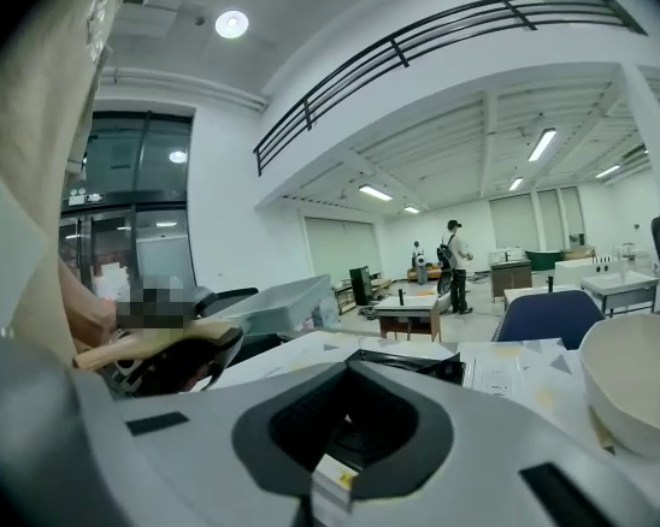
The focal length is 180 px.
**Tell me the distance between the camera and the spot at <340, 350>.**
around 1.8 feet

**Which has more distance from the camera: the spot at <477, 195> or the spot at <404, 125>?**
the spot at <477, 195>

**quick check: the spot at <376, 129> or the spot at <234, 211> closer to cam?**
the spot at <376, 129>

**Can you tell how far the spot at <498, 179> is from the camera?**
around 10.8 feet

**Give me the range from the camera to the spot at <272, 171>.**
around 9.5 feet

